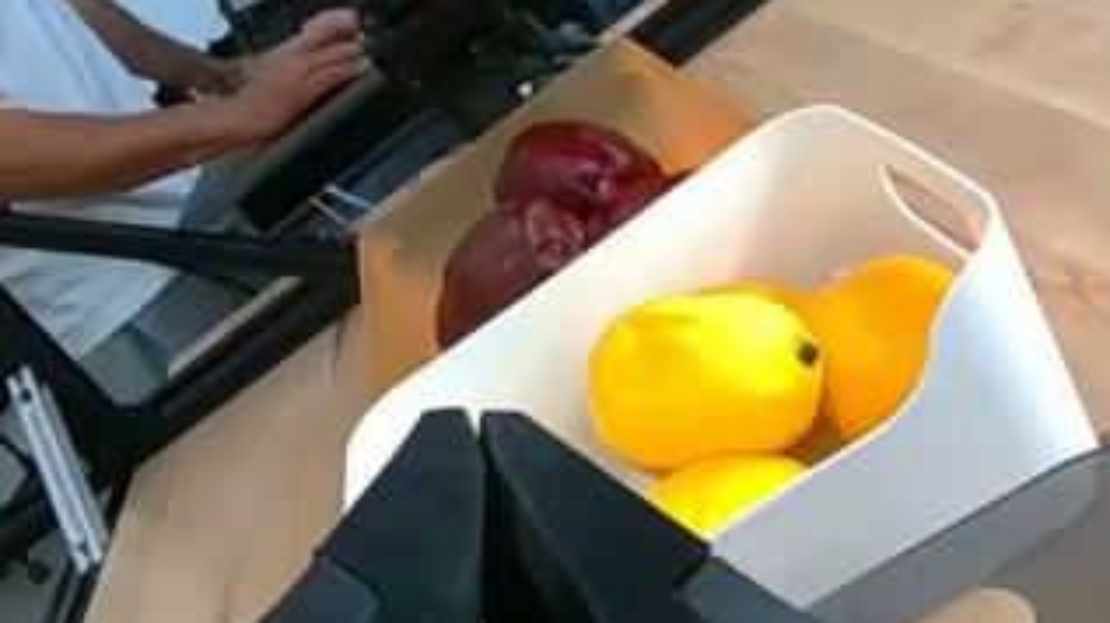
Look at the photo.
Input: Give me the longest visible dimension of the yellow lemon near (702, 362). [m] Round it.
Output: Probably 0.06 meters.
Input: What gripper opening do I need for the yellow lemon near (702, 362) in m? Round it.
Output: Around 0.04 meters, I'd say.
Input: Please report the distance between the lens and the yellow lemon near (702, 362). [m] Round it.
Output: It's 0.30 meters away.
